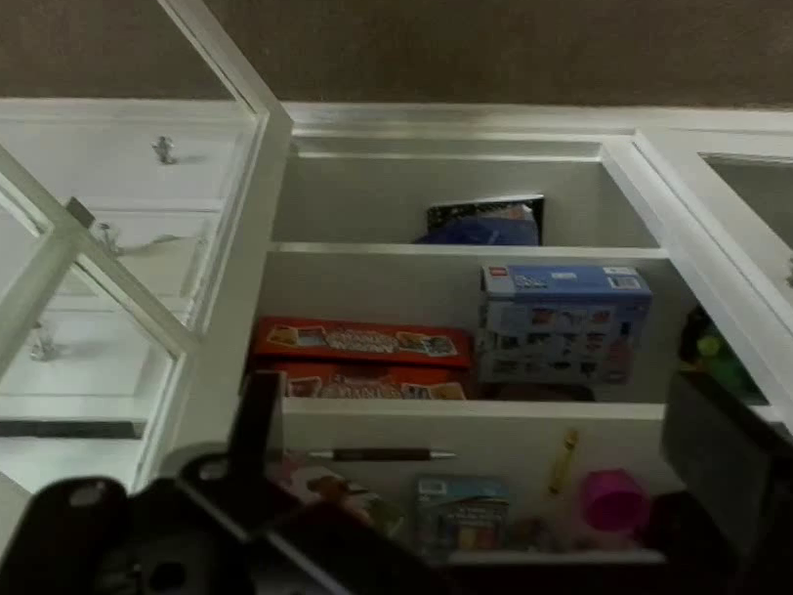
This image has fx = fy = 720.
Q: Which of the toy pack at pixel <564, 314> or the pen at pixel <360, 452> has the larger y coordinate if y increases downward in the image?
A: the pen
Q: Suppose the pink cup at pixel <612, 494> exactly fills one box and the toy pack at pixel <564, 314> exactly fills another. Which box holds the toy pack at pixel <564, 314>, the bigger box or the smaller box?
A: the bigger box
Q: To slide the pink cup at pixel <612, 494> toward the centre of the photo, which side of it should you push on, right or left?
A: right
Q: If you could just squeeze the pink cup at pixel <612, 494> through an opening, would the toy pack at pixel <564, 314> make it through that same opening?
A: no
Q: Which half of the photo could be discarded by mistake without losing the toy pack at pixel <564, 314>, left or right?
A: left
Q: If the aim is to nudge the toy pack at pixel <564, 314> so it ends up further from the pen at pixel <360, 452>, should the gripper contact the toy pack at pixel <564, 314> on its left or right side from the camera's perspective?
A: left
